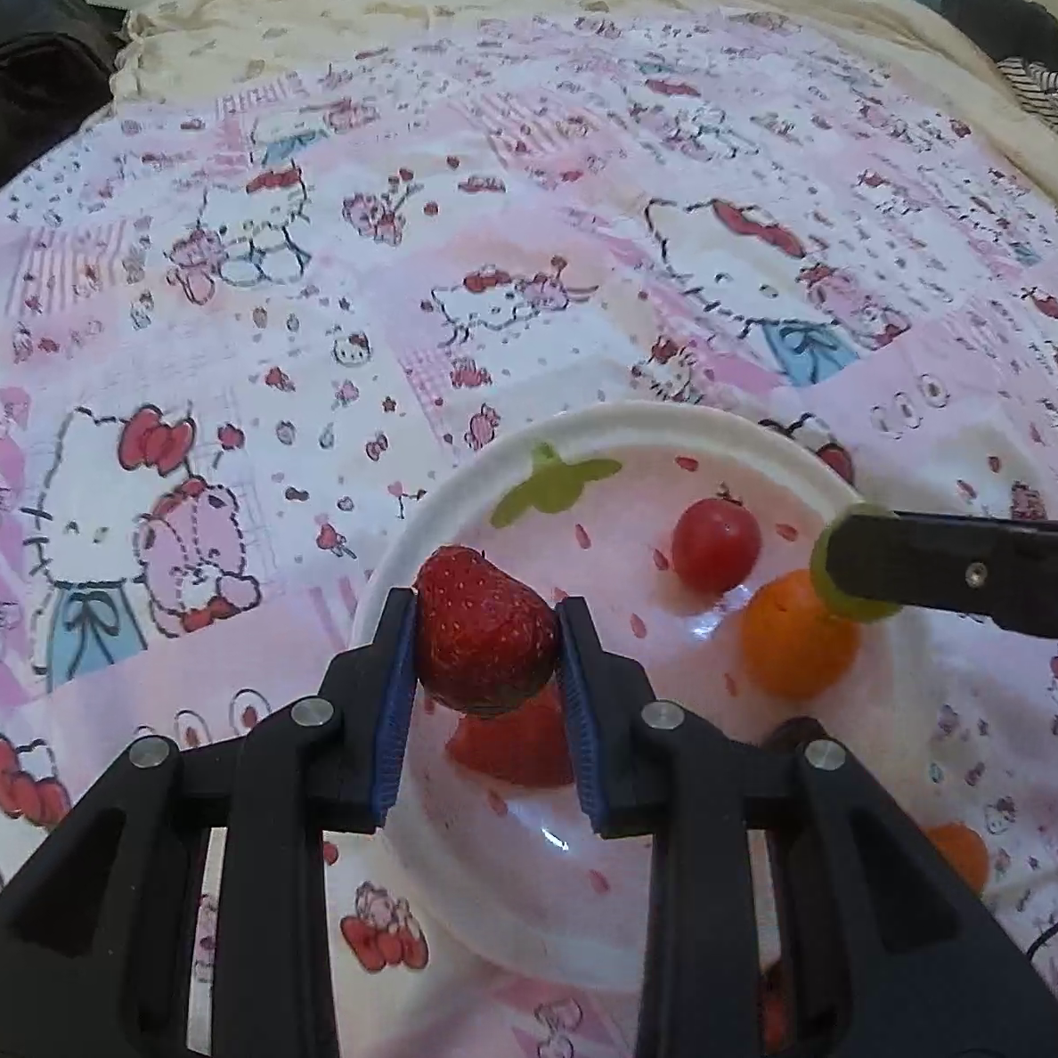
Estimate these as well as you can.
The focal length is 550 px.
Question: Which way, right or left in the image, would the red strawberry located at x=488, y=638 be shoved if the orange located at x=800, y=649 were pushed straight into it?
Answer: Left

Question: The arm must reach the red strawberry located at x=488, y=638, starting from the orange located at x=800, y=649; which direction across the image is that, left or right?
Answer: Left

